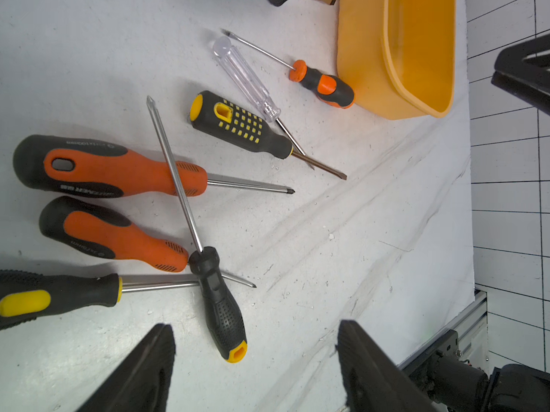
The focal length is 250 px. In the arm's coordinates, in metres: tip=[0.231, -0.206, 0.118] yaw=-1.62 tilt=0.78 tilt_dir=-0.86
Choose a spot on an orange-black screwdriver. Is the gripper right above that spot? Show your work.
Orange-black screwdriver: at (332, 90)
Spot straight below the gripper: (168, 273)
Offset right in the picture ≈ 0.157 m
Offset up in the picture ≈ 0.149 m
Picture right, in the arm's axes = (cos(yaw), sin(yaw)) = (cos(-1.62), sin(-1.62)) = (-0.049, -0.999)
Picture up, in the arm's axes = (-sin(yaw), cos(yaw)) = (0.999, -0.049)
Move = offset right · picture right + offset up · picture up = 0.157 · (-0.049, -0.999) + 0.149 · (0.999, -0.049) = (0.141, -0.164) m
New position = tip + move = (0.231, -0.206) + (0.141, -0.164) = (0.372, -0.370) m
Length of the move = √(0.141² + (-0.164)²) = 0.216 m
Lined up (within 0.02 m)? 0.216 ≥ 0.02, so no
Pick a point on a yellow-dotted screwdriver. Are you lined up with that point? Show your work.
Yellow-dotted screwdriver: at (218, 117)
Spot straight below the gripper: (168, 273)
Offset right in the picture ≈ 0.027 m
Offset up in the picture ≈ 0.100 m
Picture right, in the arm's axes = (cos(yaw), sin(yaw)) = (cos(-1.62), sin(-1.62)) = (-0.049, -0.999)
Picture up, in the arm's axes = (-sin(yaw), cos(yaw)) = (0.999, -0.049)
Move = offset right · picture right + offset up · picture up = 0.027 · (-0.049, -0.999) + 0.100 · (0.999, -0.049) = (0.099, -0.032) m
New position = tip + move = (0.231, -0.206) + (0.099, -0.032) = (0.330, -0.238) m
Length of the move = √(0.099² + (-0.032)²) = 0.104 m
Lined up (within 0.02 m)? 0.104 ≥ 0.02, so no
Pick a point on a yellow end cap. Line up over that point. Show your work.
Yellow end cap: at (195, 110)
Spot straight below the gripper: (168, 273)
Offset right in the picture ≈ 0.015 m
Offset up in the picture ≈ 0.105 m
Picture right, in the arm's axes = (cos(yaw), sin(yaw)) = (cos(-1.62), sin(-1.62)) = (-0.049, -0.999)
Picture up, in the arm's axes = (-sin(yaw), cos(yaw)) = (0.999, -0.049)
Move = offset right · picture right + offset up · picture up = 0.015 · (-0.049, -0.999) + 0.105 · (0.999, -0.049) = (0.104, -0.020) m
New position = tip + move = (0.231, -0.206) + (0.104, -0.020) = (0.335, -0.226) m
Length of the move = √(0.104² + (-0.020)²) = 0.106 m
Lined up before moving (within 0.02 m)? 0.106 ≥ 0.02, so no
